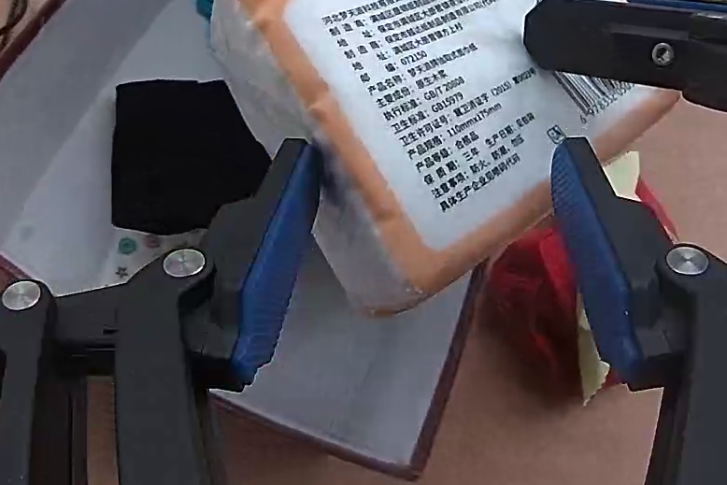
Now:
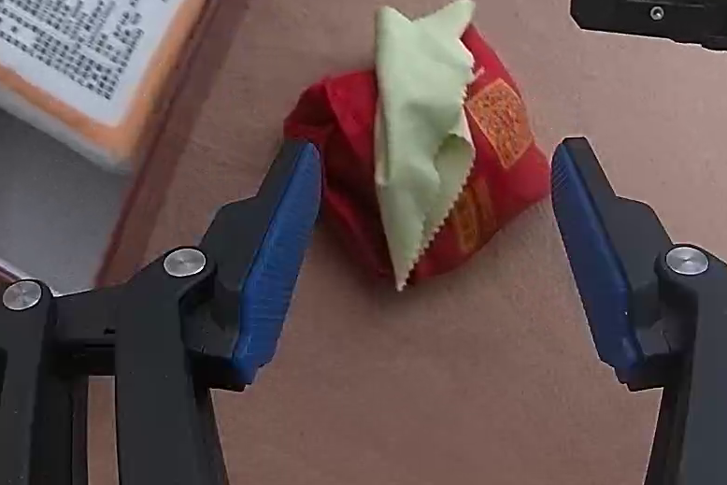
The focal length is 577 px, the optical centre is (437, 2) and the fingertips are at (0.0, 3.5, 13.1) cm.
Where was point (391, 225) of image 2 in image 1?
[582, 358]
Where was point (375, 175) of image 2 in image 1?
[577, 320]
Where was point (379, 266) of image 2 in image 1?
[569, 389]
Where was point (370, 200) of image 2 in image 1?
[569, 339]
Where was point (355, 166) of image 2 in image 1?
[560, 314]
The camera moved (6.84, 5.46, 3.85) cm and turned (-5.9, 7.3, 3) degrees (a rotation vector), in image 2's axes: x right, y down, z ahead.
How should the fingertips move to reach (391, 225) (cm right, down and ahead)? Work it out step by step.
In image 1: (582, 358)
Lens distortion: too large to triangulate
Depth by eye ≈ 21.2 cm
Right of the camera ≈ -1.8 cm
Down from the camera ≈ 8.7 cm
From the fingertips = (right, down, depth) - fingertips = (-1.8, 8.7, 21.2) - (0.0, 3.5, 13.1) = (-1.8, 5.2, 8.1) cm
Between the fingers? no
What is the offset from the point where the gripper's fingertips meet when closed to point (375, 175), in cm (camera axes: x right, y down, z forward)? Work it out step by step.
In image 1: (577, 320)
Lens distortion: too large to triangulate
Depth by eye ≈ 22.7 cm
Right of the camera ≈ -2.5 cm
Down from the camera ≈ 7.0 cm
From the fingertips = (right, down, depth) - fingertips = (-2.5, 7.0, 22.7) - (0.0, 3.5, 13.1) = (-2.5, 3.5, 9.6) cm
Between the fingers? no
